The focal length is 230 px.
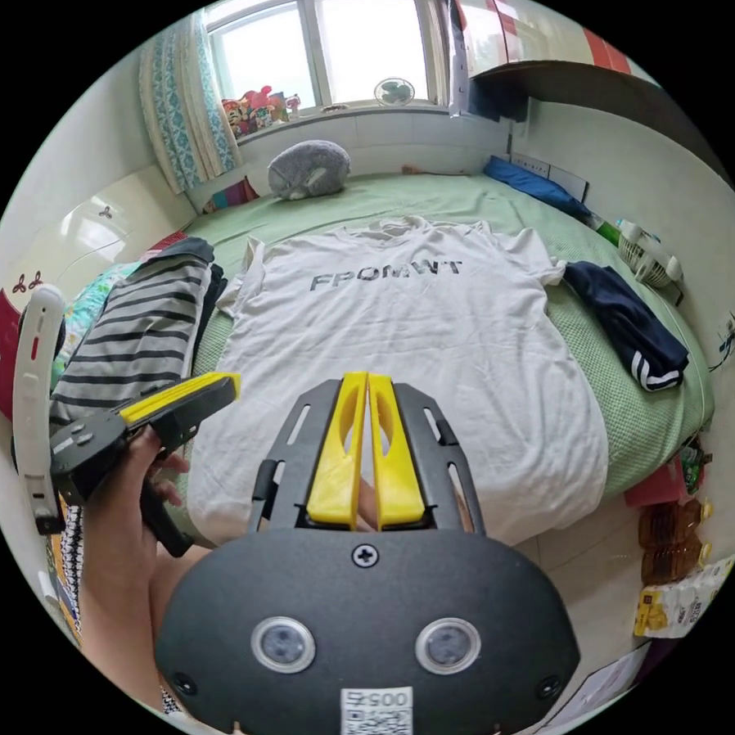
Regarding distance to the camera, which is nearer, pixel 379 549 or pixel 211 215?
pixel 379 549

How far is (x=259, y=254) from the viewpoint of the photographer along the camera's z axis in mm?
441

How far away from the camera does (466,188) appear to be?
2.398ft

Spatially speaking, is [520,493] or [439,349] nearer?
[520,493]

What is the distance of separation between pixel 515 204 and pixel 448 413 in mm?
862

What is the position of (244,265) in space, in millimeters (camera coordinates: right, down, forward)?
(-285, -239, 462)

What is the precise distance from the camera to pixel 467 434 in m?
0.202

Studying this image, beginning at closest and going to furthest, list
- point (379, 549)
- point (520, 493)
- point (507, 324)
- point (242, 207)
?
point (379, 549) → point (520, 493) → point (507, 324) → point (242, 207)

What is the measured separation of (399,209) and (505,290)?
477mm

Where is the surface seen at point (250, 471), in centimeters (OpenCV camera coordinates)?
(-13.1, 11.3, 22.0)

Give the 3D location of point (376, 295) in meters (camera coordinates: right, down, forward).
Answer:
(0.013, -0.108, 0.338)

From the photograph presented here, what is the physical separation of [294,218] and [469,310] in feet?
2.271

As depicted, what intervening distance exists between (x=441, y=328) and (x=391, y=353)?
0.073 metres

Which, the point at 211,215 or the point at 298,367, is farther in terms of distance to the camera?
the point at 211,215

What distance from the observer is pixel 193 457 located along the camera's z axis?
0.782 feet

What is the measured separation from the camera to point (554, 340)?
0.243 metres

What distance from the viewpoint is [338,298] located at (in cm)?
35.0

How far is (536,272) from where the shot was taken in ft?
1.022

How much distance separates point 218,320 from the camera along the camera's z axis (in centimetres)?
37.2

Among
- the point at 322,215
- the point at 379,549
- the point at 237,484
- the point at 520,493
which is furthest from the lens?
the point at 322,215

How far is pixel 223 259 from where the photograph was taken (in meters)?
0.553

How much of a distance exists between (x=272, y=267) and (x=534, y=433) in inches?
20.75

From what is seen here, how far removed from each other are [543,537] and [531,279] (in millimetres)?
660
